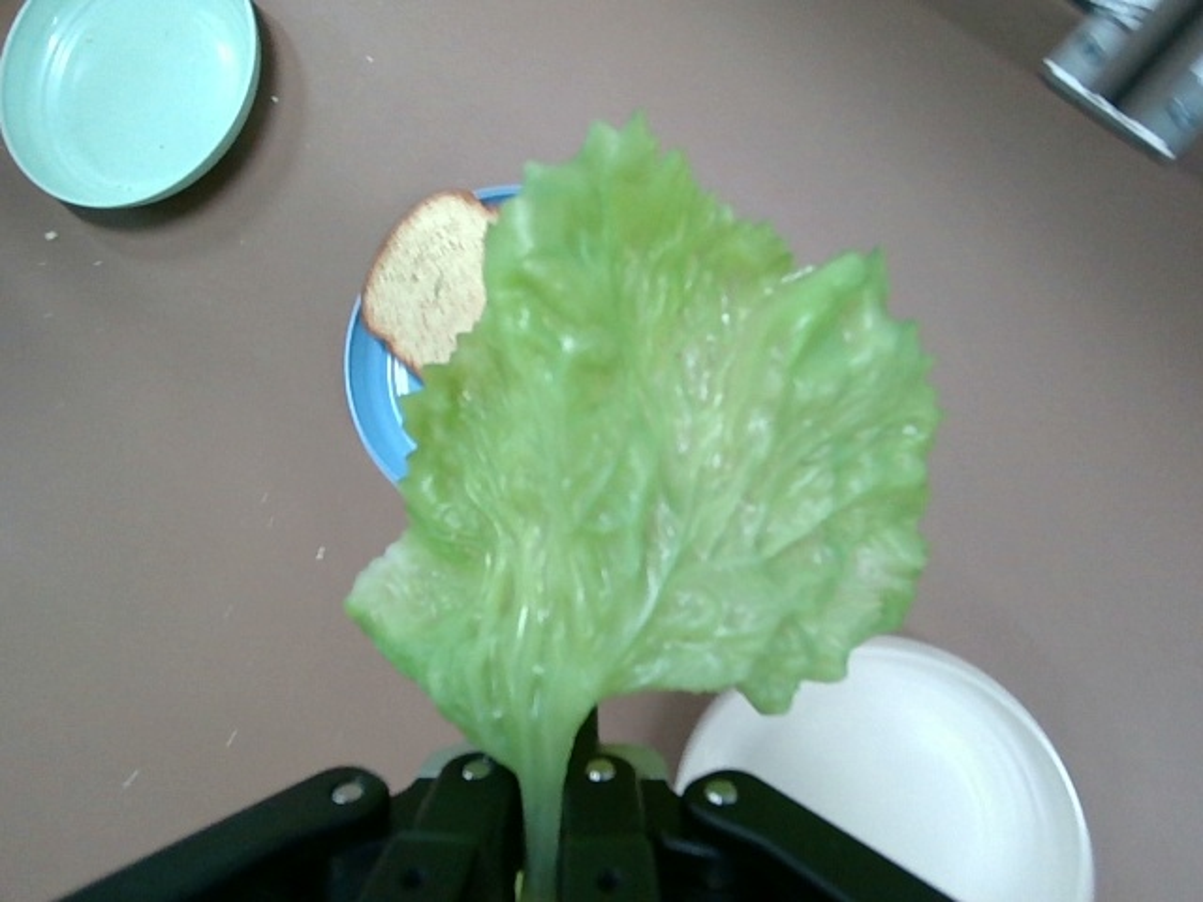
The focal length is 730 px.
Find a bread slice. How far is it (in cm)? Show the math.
Position in the image: (423, 290)
Endpoints: (385, 341), (485, 207)
Apparent size = sqrt((485 - 385)**2 + (341 - 207)**2) = 167 px
Real size ~ 9.9 cm
Distance from the camera = focal length * real size / apparent size = 730 * 9.9 / 167 = 43.3 cm
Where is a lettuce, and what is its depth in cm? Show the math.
Position in the image: (666, 483)
Endpoints: (382, 650), (883, 270)
Apparent size = sqrt((883 - 382)**2 + (650 - 270)**2) = 629 px
Real size ~ 11.6 cm
Distance from the camera = focal length * real size / apparent size = 730 * 11.6 / 629 = 13.5 cm
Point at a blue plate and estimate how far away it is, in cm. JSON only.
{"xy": [378, 376], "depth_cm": 44.8}
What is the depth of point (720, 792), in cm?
10.9
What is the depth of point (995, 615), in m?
0.385
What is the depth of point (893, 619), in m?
0.138
